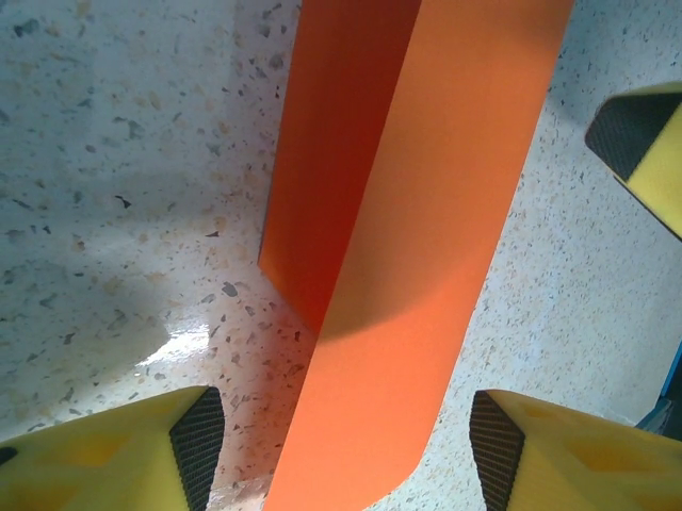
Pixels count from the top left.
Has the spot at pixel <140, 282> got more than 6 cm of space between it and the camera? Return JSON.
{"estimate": true}

